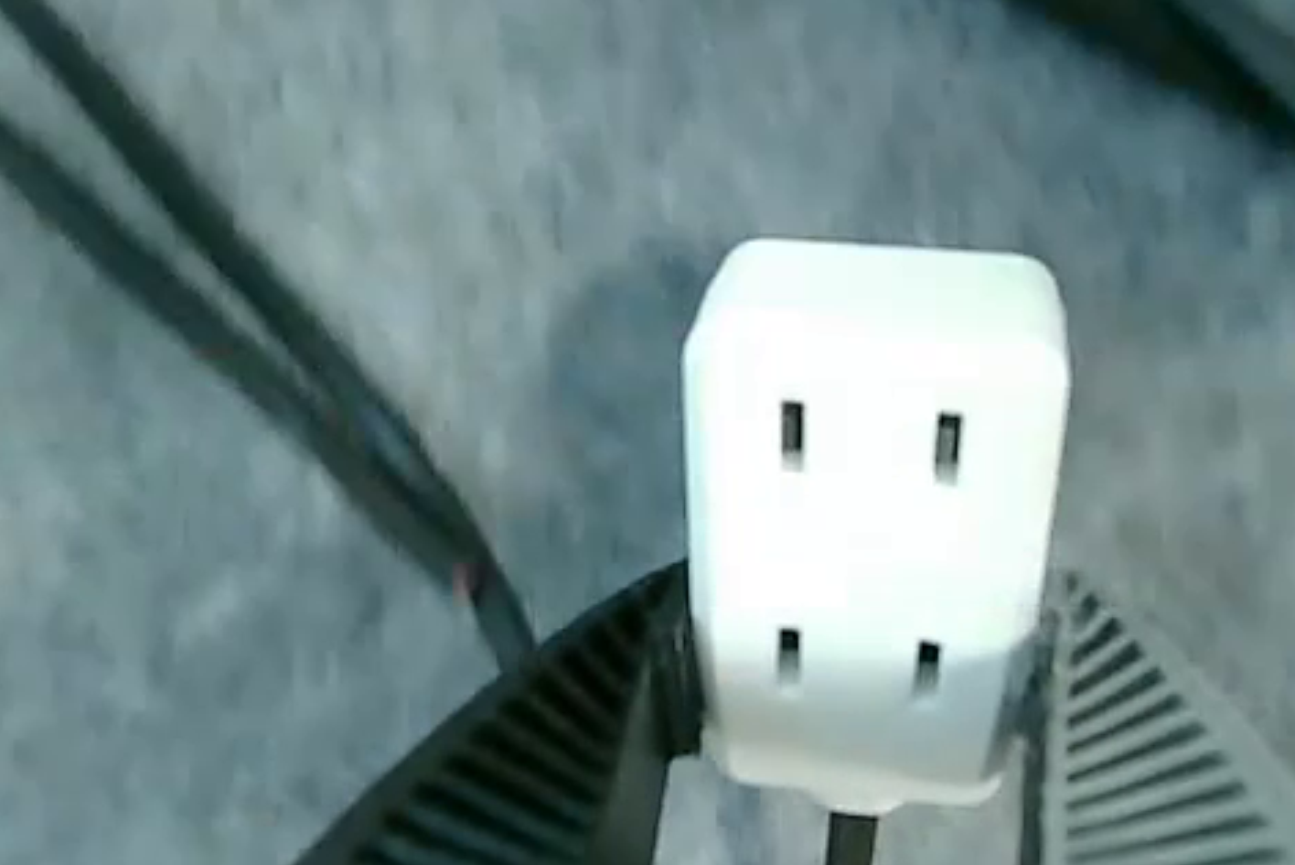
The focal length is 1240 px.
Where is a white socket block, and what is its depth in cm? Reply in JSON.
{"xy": [873, 391], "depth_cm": 10.6}
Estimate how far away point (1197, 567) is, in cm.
15.4
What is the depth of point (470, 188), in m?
0.17
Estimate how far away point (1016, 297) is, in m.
0.11
